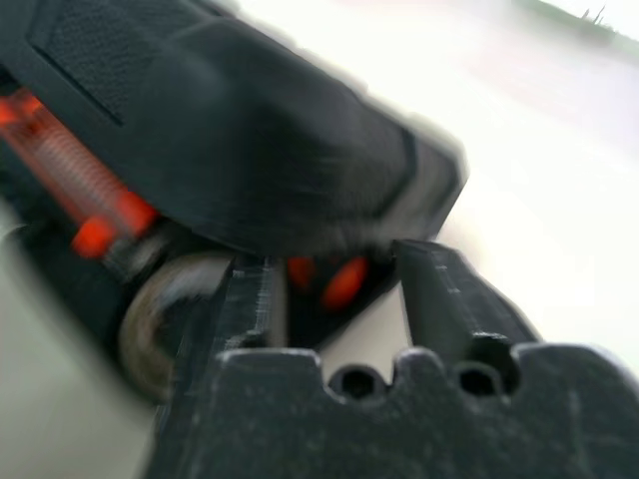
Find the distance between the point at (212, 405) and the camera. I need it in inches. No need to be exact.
I'd estimate 2 inches.

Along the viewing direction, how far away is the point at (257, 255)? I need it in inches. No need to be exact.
It's roughly 3 inches from the lens.

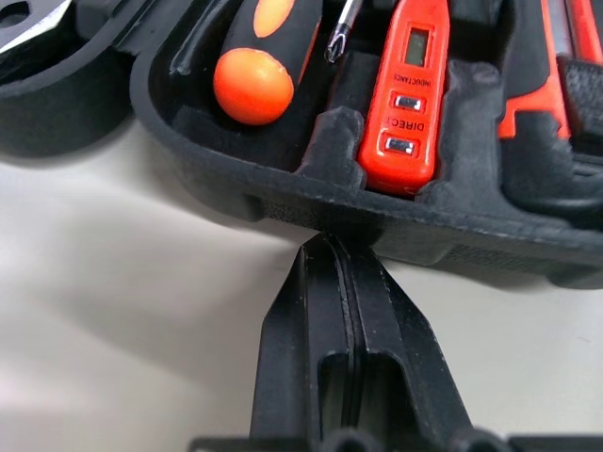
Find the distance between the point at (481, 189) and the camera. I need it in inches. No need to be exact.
I'd estimate 4 inches.

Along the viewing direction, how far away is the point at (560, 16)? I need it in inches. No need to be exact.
It's roughly 5 inches from the lens.

